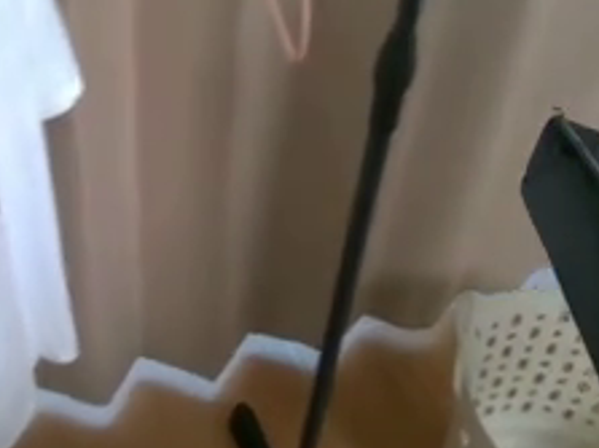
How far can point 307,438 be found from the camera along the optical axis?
1.154 m

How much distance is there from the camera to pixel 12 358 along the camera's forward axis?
0.927 m

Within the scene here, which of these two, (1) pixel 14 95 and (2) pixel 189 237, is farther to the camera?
(2) pixel 189 237

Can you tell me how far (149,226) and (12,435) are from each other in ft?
1.210

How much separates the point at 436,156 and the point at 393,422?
1.532 feet

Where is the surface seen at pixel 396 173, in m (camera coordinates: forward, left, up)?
(1.367, -0.139, 0.079)

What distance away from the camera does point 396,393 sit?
1.570 m

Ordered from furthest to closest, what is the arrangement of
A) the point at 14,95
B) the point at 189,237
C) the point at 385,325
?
the point at 385,325 → the point at 189,237 → the point at 14,95

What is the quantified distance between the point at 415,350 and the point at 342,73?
663 mm

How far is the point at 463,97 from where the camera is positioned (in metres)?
1.274

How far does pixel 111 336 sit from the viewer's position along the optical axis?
51.65 inches

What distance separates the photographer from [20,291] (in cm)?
93.7

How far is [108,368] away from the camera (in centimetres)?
136.0

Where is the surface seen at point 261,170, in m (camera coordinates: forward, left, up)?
(1.212, 0.055, 0.075)

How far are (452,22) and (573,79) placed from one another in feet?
0.850

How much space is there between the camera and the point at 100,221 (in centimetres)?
111.5

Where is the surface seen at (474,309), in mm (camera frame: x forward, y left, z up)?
(1249, -228, -114)

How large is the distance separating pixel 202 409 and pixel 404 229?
446mm

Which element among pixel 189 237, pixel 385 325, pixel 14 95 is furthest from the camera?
pixel 385 325

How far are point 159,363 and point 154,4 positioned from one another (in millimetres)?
706

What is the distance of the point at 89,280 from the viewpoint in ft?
3.838

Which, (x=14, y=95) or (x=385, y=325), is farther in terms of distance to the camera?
(x=385, y=325)
